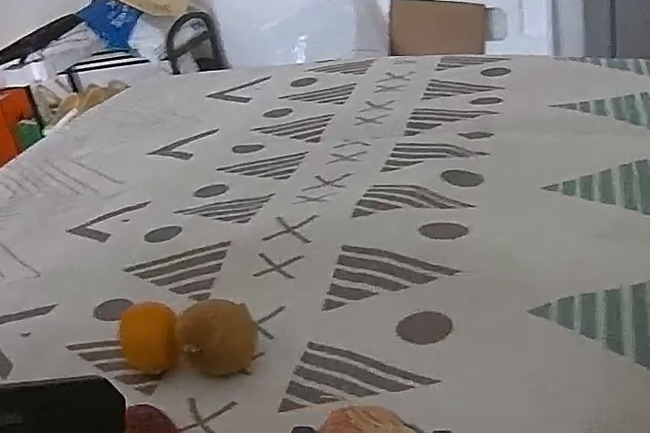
Considering only width, is the small tan fruit @ 217,331 narrow enough to pass between fingers opened to 0.048 metres? Yes or no?
Answer: yes
which way would the small tan fruit @ 217,331 have to go, left or right, to be in the middle of the frame horizontally?
Answer: right
